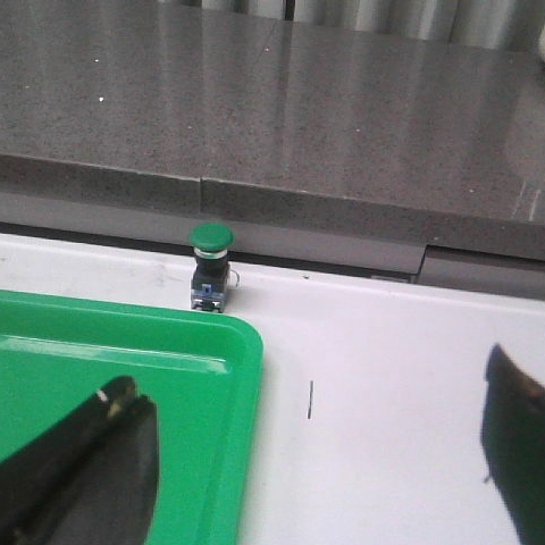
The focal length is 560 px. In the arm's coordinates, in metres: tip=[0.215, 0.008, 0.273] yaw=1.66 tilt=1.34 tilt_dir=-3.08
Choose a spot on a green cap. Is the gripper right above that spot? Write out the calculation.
Green cap: pixel (210, 237)
Going straight down, the gripper lands: below the picture
Gap right in the picture ≈ -0.072 m
Gap up in the picture ≈ 0.332 m
Picture right, in the arm's axes = (cos(yaw), sin(yaw)) = (cos(1.66), sin(1.66)) = (-0.089, 0.996)
Picture up, in the arm's axes = (-sin(yaw), cos(yaw)) = (-0.996, -0.089)
Move = gap right · picture right + gap up · picture up = -0.072 · (-0.089, 0.996) + 0.332 · (-0.996, -0.089) = (-0.324, -0.101) m
New position = tip + move = (0.215, 0.008) + (-0.324, -0.101) = (-0.109, -0.093) m
Length of the move = √((-0.324)² + (-0.101)²) = 0.339 m
Lined up (within 0.02 m)? 0.339 ≥ 0.02, so no
